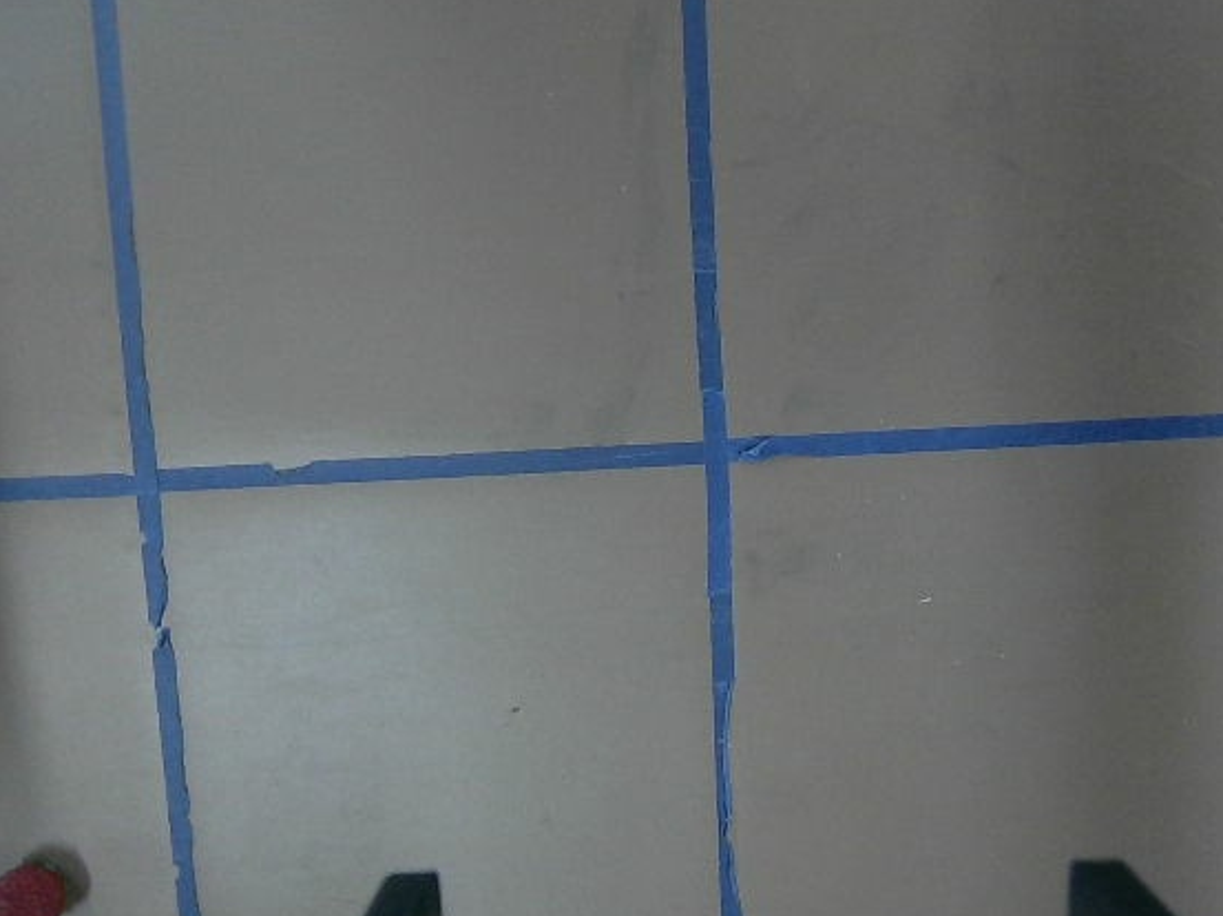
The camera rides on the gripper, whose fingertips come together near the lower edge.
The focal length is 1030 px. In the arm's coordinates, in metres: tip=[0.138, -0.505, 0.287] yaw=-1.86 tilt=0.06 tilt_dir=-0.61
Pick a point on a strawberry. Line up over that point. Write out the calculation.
Strawberry: pixel (27, 899)
Where the gripper would land: (693, 624)
Error right in the picture ≈ -0.289 m
Error up in the picture ≈ -0.109 m
Picture right, in the arm's axes = (cos(yaw), sin(yaw)) = (cos(-1.86), sin(-1.86)) = (-0.285, -0.958)
Picture up, in the arm's axes = (-sin(yaw), cos(yaw)) = (0.958, -0.285)
Move = error right * picture right + error up * picture up = -0.289 * (-0.285, -0.958) + (-0.109) * (0.958, -0.285) = (-0.022, 0.308) m
Target = tip + move = (0.138, -0.505) + (-0.022, 0.308) = (0.116, -0.197) m
Length of the move = sqrt((-0.022)^2 + 0.308^2) = 0.309 m
Already lined up (within 0.02 m)? 0.309 >= 0.02, so no
